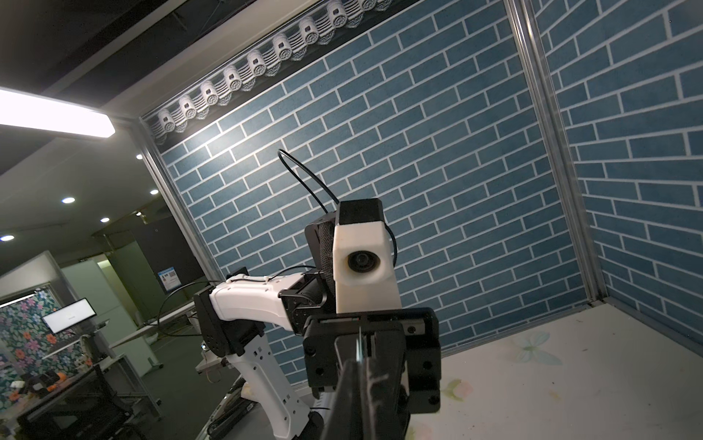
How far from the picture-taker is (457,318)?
741mm

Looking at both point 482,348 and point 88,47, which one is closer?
point 482,348

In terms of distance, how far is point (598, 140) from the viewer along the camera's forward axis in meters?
0.52

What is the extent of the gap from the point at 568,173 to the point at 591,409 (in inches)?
18.74

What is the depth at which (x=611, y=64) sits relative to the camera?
436 millimetres

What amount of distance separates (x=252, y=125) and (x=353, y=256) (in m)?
0.64

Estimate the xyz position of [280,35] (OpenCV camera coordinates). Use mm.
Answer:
(-183, -437, 603)

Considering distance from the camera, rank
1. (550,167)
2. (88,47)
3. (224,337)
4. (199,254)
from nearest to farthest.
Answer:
(224,337)
(550,167)
(199,254)
(88,47)

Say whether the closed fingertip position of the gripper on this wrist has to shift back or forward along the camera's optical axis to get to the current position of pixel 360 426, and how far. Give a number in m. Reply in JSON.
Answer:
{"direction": "back", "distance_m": 0.027}

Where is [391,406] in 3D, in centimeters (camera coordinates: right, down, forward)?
(1.0, 4.7, 7.0)

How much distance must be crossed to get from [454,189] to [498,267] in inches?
9.62

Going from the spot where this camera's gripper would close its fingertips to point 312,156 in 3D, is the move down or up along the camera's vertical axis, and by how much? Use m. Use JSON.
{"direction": "up", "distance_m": 0.230}

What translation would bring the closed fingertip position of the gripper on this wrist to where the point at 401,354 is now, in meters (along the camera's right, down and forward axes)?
(0.026, 0.017, 0.046)

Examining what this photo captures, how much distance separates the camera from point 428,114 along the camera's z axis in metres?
0.63

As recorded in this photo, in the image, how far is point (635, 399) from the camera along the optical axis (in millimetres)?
423

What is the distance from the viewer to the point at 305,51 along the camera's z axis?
610 millimetres

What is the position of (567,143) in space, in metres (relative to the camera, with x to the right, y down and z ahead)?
(0.514, -0.191, 0.596)

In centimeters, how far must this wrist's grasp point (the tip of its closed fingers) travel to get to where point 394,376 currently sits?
4.3

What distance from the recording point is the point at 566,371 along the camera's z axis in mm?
511

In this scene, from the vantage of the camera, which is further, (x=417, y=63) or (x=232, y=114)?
(x=232, y=114)

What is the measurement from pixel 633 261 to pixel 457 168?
42.2 cm

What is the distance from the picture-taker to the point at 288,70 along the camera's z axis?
623mm

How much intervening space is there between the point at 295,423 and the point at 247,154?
0.60 m

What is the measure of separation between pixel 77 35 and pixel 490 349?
2.60m

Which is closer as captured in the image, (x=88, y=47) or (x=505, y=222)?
(x=505, y=222)

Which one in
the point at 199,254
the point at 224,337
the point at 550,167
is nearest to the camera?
the point at 224,337

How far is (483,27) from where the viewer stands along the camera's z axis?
0.58 metres
